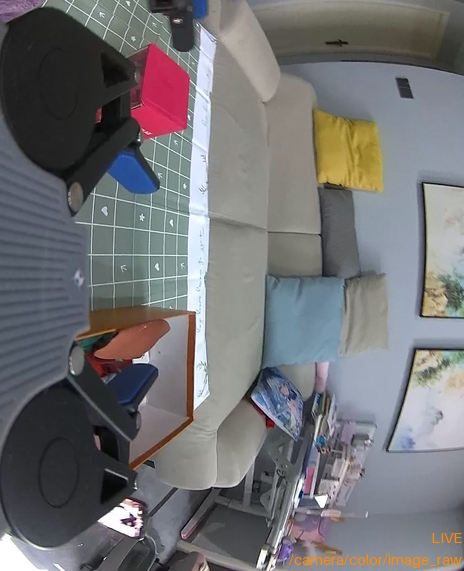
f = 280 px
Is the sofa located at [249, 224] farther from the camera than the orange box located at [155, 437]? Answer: Yep
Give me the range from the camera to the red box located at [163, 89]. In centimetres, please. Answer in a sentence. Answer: By my estimate, the red box located at [163, 89] is 31.6 cm from the camera.
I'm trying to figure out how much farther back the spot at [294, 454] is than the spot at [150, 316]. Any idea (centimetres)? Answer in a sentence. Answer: Seen from the camera, the spot at [294, 454] lies further off than the spot at [150, 316] by about 103.6 cm.
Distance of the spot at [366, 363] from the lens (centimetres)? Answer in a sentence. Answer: The camera sees the spot at [366, 363] at a depth of 151.5 cm.
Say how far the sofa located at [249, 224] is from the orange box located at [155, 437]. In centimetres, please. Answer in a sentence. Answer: The distance of the sofa located at [249, 224] from the orange box located at [155, 437] is about 84.9 cm.
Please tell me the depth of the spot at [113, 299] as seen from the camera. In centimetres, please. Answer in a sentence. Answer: The spot at [113, 299] has a depth from the camera of 42.5 cm.
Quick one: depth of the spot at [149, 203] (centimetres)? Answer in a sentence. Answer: The camera sees the spot at [149, 203] at a depth of 49.9 cm.
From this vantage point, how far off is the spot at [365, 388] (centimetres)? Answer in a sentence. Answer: The spot at [365, 388] lies at roughly 152.5 cm from the camera.
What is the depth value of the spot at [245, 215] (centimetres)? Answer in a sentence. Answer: The spot at [245, 215] lies at roughly 100.1 cm from the camera.
